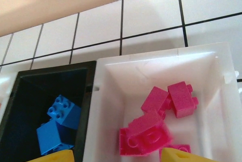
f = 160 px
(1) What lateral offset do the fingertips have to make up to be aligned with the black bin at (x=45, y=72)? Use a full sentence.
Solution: The sideways correction needed to align the end effector with the black bin at (x=45, y=72) is 86 millimeters left.
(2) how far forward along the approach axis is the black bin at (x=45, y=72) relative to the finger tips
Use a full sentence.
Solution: The approach depth from the fingertips to the black bin at (x=45, y=72) is about 122 millimeters.
